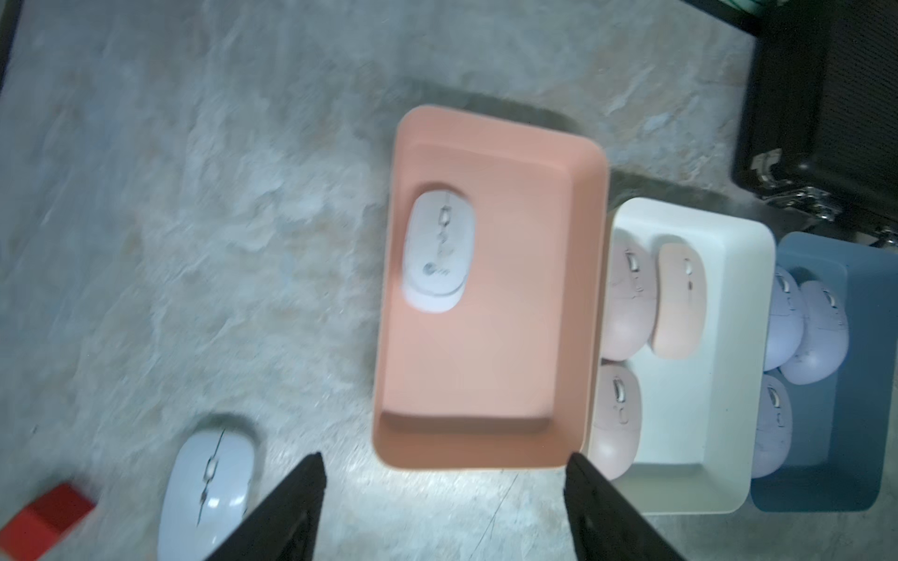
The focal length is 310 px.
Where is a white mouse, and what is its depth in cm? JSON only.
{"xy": [438, 254], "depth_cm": 25.7}
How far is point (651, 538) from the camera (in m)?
0.062
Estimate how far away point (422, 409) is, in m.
0.289
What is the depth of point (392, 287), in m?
0.279
